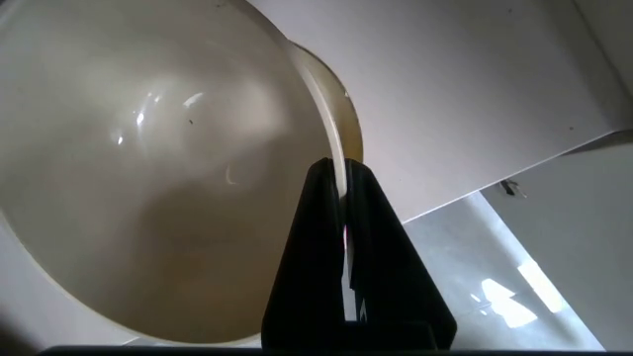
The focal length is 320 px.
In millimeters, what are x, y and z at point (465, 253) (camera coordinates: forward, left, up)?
(587, -274, -140)

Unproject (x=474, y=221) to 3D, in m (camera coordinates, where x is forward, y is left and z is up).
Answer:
(0.587, -0.290, -0.080)

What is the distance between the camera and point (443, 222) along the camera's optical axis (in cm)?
59.7

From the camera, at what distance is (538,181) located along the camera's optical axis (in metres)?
0.323

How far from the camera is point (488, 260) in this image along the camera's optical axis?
579 millimetres

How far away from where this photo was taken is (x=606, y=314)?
0.366 metres

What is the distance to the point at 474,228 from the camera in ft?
1.923

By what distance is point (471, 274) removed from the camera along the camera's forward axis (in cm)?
58.4

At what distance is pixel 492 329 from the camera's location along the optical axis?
0.574 m

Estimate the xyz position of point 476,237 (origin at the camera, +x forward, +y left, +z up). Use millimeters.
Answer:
(585, -293, -110)

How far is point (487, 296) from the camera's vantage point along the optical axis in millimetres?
578

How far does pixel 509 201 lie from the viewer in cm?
41.1
